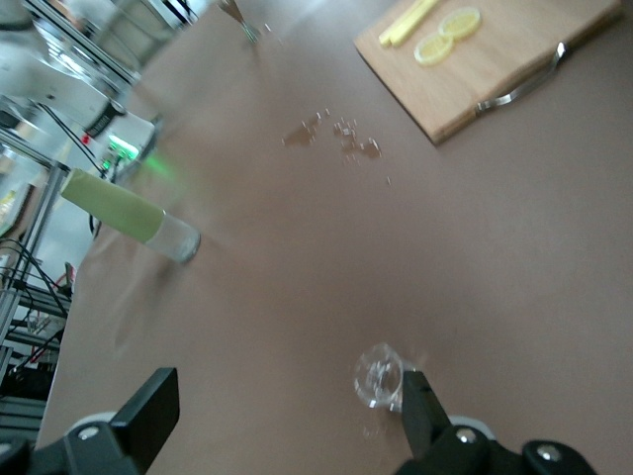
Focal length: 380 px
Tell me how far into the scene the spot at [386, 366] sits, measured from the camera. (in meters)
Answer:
about 0.396 m
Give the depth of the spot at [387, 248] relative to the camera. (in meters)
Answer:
about 0.464 m
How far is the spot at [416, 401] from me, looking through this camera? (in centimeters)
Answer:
about 12.8 cm
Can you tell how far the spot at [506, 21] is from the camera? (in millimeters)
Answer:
about 496 mm
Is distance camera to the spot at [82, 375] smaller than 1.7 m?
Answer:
yes
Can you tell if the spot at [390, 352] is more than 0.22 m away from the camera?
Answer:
yes
